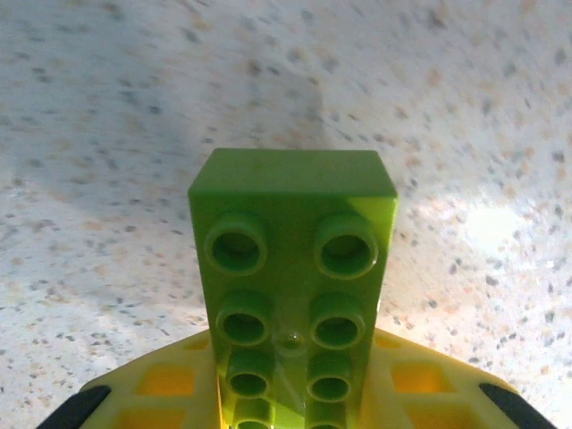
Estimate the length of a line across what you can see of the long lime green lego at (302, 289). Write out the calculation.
Actual span ≈ 3.2 cm
Edges: (203, 289), (380, 289)
Span in pixels = 380 − 203 = 177 px
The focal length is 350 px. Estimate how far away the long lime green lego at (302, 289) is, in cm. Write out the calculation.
Depth = focal length × actual span / span in pixels = 350 × 3.2 / 177 = 6.3 cm
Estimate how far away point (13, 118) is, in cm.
8.7
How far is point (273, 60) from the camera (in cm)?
7.8
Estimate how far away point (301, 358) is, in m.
0.072
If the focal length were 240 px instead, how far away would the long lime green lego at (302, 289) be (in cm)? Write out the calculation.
Depth = focal length × actual span / span in pixels = 240 × 3.2 / 177 = 4.3 cm
